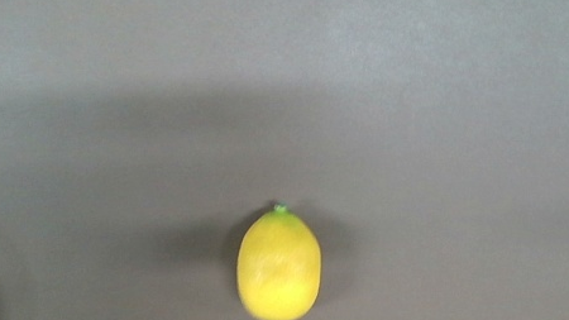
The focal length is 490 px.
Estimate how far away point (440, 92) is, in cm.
36.1
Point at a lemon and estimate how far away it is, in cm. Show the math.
Location: (281, 253)
Endpoints: (238, 264), (320, 264)
Span in pixels = 320 − 238 = 82 px
Physical span ≈ 5.7 cm
Distance from the camera = focal length × physical span ÷ span in pixels = 490 × 5.7 ÷ 82 = 34.1 cm
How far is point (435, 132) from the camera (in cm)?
36.9
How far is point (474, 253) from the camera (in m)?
0.399
